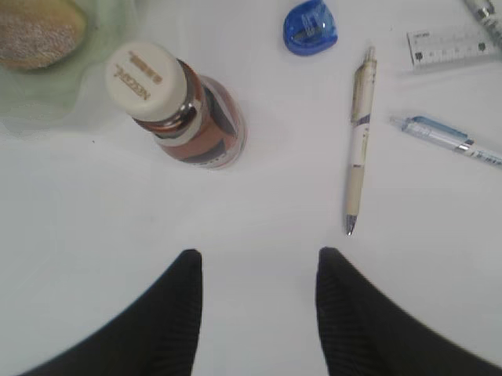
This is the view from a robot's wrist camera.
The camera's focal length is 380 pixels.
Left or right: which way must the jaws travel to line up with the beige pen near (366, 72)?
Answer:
Right
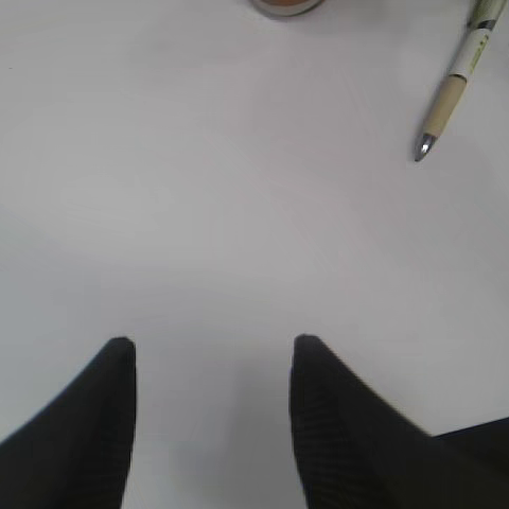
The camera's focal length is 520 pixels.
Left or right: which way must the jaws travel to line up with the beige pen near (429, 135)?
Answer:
Right
